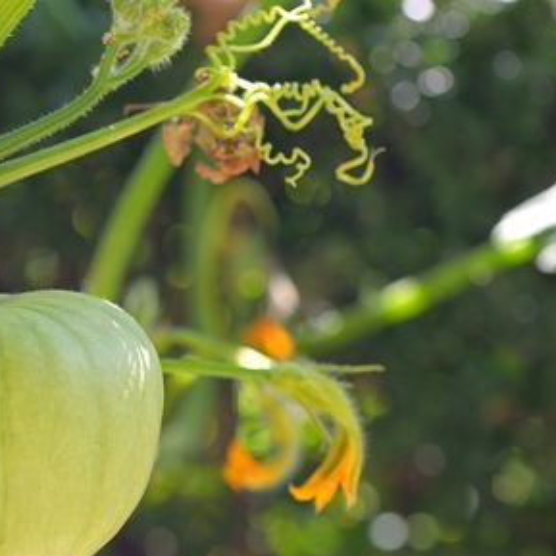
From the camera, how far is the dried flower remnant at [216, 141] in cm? I'd estimate 94 cm.
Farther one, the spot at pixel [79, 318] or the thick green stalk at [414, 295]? The thick green stalk at [414, 295] is more distant.
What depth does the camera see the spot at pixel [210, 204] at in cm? Approximately 162 cm.
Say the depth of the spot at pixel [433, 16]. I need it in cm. The camera is 171 cm from the spot at pixel [433, 16].
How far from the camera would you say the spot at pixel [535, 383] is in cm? Around 179 cm.
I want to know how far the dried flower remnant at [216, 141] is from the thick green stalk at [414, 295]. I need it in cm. Best guess: 54 cm.
